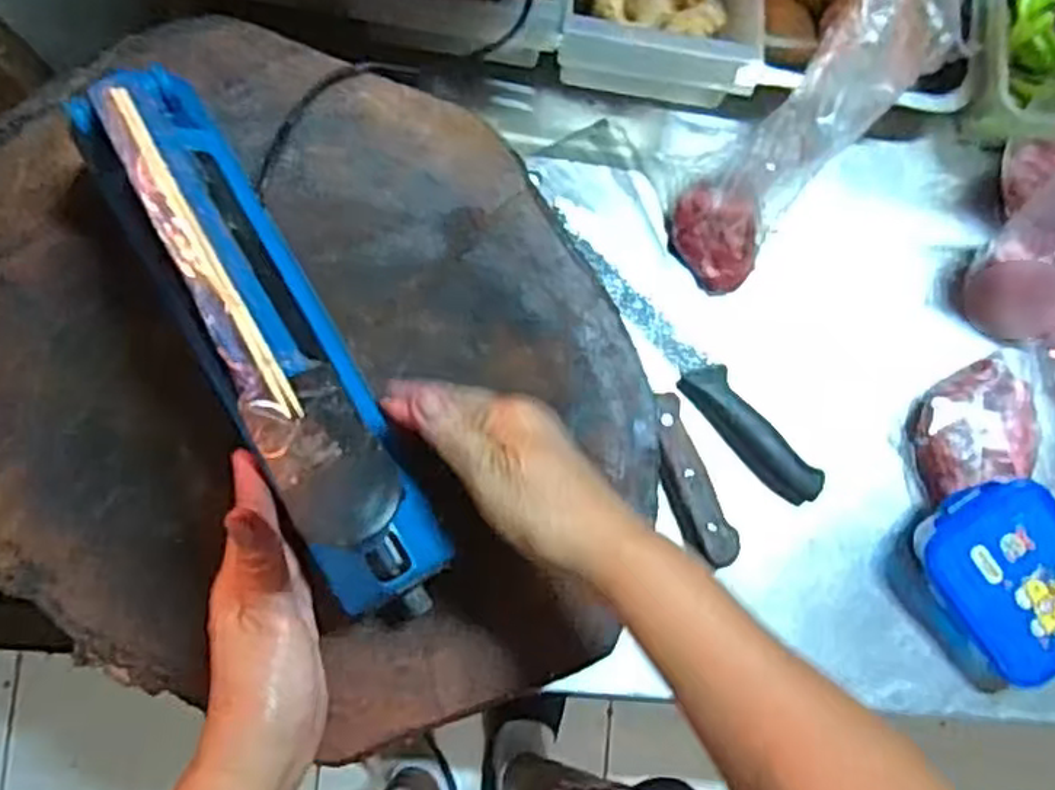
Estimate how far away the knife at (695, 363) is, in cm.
66.2
